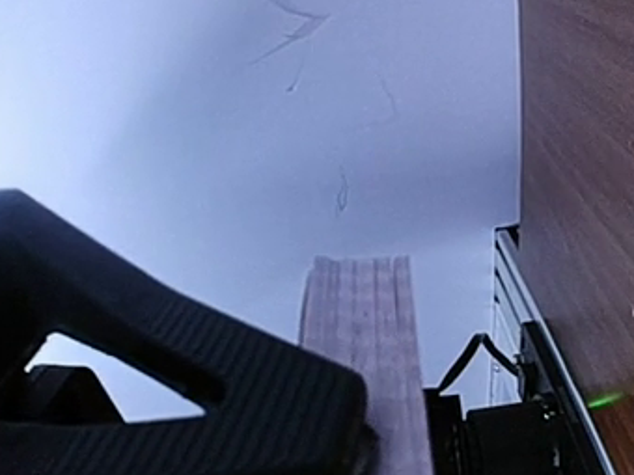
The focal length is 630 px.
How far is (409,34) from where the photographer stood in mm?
470

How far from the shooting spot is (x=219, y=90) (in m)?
0.506

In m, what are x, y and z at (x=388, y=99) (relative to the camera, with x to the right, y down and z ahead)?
(0.058, -0.112, 0.503)

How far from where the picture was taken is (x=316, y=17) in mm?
470

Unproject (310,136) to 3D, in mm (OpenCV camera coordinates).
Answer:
(-6, -84, 526)

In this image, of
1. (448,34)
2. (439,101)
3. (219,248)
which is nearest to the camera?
(448,34)

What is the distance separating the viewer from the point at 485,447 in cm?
38.0

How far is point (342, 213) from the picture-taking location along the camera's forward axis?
56.2 centimetres

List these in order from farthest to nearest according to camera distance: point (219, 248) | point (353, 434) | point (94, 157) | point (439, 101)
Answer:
point (219, 248)
point (94, 157)
point (439, 101)
point (353, 434)

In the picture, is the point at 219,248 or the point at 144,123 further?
the point at 219,248

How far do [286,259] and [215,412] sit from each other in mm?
518

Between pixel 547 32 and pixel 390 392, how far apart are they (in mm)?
336

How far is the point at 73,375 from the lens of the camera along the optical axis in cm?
12.4

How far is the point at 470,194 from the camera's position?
0.548 meters

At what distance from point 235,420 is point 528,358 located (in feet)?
1.404

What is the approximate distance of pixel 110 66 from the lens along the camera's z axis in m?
0.495

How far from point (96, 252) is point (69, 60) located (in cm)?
46.0

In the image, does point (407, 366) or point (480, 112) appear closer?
point (407, 366)

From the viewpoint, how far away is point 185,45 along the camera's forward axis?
0.486 metres

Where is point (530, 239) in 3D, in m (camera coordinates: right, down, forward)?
(0.161, 0.001, 0.458)

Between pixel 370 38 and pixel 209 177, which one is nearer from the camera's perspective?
pixel 370 38

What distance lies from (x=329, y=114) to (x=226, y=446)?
0.462 m

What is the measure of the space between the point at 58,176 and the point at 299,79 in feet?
0.785
